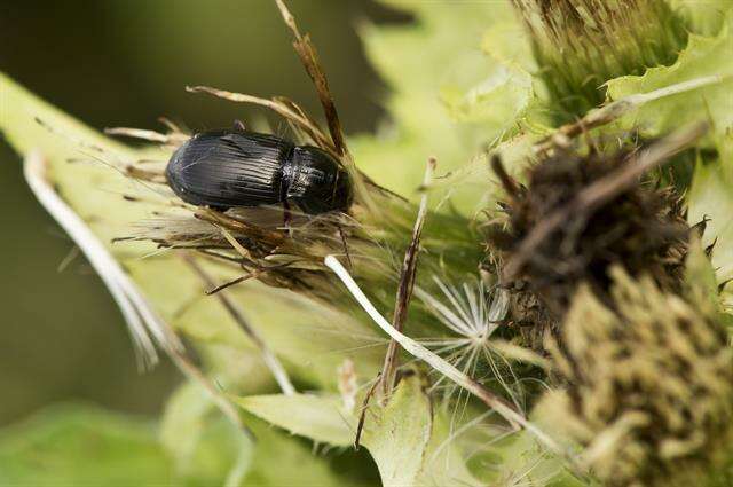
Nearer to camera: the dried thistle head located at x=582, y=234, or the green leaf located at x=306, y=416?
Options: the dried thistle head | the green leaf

the dried thistle head

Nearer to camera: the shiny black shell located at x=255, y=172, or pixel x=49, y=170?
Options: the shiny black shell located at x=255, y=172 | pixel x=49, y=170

the shiny black shell located at x=255, y=172

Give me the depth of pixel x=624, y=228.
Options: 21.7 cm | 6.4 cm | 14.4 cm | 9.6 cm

9.6 cm

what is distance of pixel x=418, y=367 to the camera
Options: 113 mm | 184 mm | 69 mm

113 mm

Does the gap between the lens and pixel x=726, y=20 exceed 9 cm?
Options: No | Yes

Yes

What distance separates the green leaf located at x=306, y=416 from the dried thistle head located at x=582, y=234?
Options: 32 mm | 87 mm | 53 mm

32 mm

